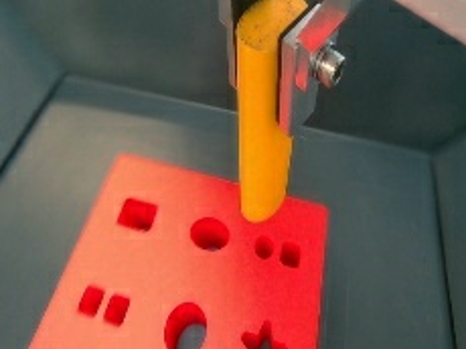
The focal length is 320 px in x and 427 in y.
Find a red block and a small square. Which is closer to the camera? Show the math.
Red block: pixel (163, 252), depth ≈ 29.3 cm
Small square: pixel (138, 216), depth ≈ 33.5 cm
Compare the depths: 29.3 < 33.5
Closer: red block
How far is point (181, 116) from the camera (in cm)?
43.6
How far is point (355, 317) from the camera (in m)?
0.314
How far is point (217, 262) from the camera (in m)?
0.288
